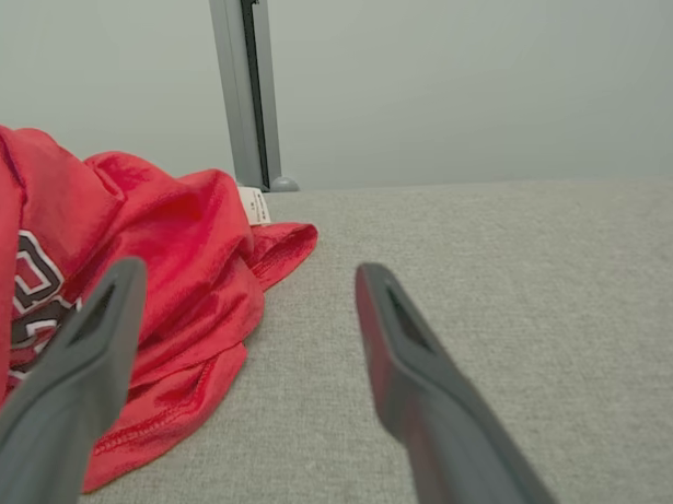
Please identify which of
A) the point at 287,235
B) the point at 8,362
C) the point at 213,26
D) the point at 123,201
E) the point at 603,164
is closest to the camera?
the point at 8,362

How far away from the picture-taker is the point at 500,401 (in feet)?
0.759

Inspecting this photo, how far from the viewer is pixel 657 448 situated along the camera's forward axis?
214 millimetres

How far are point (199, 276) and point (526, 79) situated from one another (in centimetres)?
53.0

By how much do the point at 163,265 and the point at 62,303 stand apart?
0.168ft

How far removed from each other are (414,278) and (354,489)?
133mm

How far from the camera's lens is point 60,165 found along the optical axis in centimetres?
21.4

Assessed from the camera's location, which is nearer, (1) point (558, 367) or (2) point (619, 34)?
(1) point (558, 367)

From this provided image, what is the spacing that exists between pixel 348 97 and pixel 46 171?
49.4 centimetres

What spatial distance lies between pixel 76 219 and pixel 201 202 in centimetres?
7.2

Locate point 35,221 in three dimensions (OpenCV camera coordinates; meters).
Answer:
(-0.116, -0.012, 0.191)

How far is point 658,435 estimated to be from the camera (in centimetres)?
21.9

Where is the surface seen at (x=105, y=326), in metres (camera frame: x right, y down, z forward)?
(-0.037, 0.012, 0.081)

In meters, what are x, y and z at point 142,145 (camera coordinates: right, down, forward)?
(-0.256, -0.141, 0.675)

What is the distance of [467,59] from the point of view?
63.0 centimetres

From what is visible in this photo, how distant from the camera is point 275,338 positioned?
0.260 metres

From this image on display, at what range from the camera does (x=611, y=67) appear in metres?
0.633

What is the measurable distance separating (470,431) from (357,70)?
2.002 ft

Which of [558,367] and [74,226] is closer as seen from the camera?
[74,226]

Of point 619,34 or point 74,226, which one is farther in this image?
point 619,34

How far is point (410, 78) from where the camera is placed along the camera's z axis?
0.640 metres

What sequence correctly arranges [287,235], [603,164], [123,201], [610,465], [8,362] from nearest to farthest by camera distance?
[8,362] < [610,465] < [123,201] < [287,235] < [603,164]

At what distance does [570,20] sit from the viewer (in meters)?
0.607
